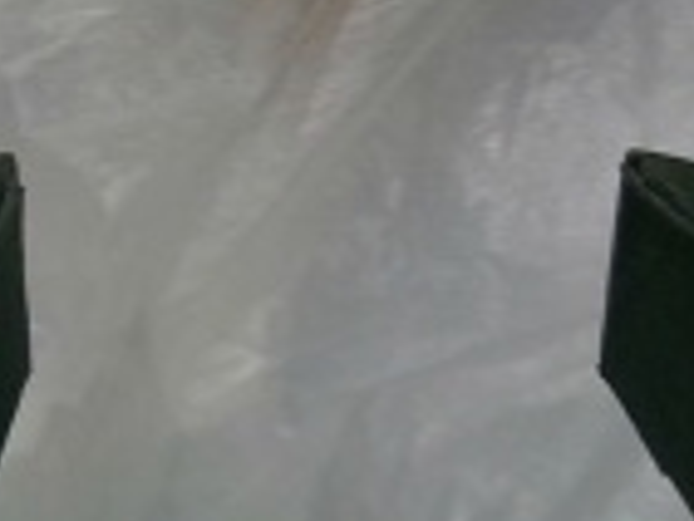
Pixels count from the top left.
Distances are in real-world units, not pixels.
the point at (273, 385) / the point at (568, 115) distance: 8.9 cm
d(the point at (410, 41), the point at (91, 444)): 10.8 cm
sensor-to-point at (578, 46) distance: 23.1 cm
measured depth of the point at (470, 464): 16.9 cm
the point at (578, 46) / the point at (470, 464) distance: 10.3 cm
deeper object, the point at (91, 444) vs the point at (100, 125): the point at (100, 125)
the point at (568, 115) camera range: 21.8 cm
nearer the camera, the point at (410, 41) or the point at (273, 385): the point at (273, 385)
